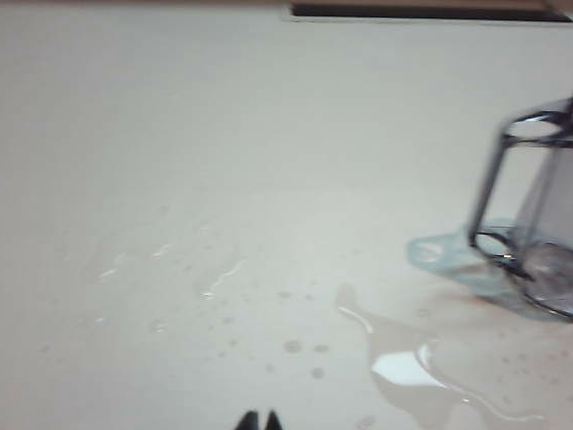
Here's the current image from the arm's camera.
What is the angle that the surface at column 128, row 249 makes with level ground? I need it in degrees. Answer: 0 degrees
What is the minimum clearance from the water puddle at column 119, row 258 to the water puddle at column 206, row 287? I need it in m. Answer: 0.031 m
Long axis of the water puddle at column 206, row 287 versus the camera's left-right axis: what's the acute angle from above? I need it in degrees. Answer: 59 degrees
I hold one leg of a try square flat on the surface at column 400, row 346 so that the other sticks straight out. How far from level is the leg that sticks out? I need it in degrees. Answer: 90 degrees
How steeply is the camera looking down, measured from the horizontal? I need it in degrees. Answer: 41 degrees
